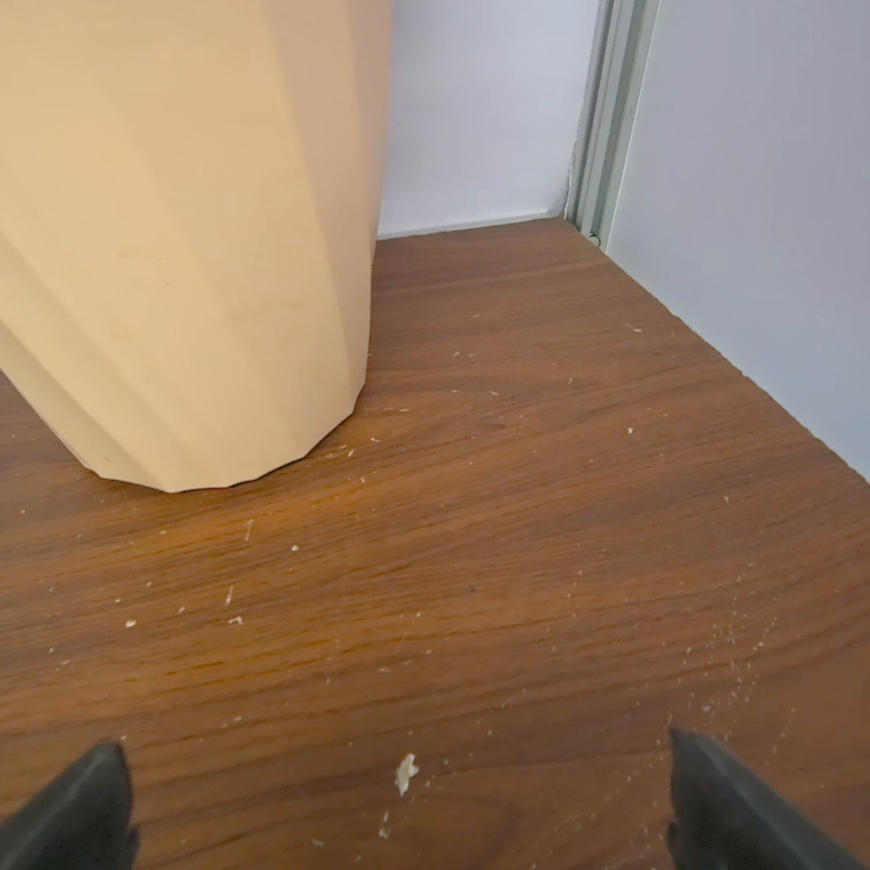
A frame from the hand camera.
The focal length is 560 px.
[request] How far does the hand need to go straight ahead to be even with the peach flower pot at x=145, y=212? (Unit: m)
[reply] 0.120 m
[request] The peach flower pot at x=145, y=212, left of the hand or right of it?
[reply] Left
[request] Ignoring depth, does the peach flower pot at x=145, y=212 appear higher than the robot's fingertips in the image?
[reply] Yes
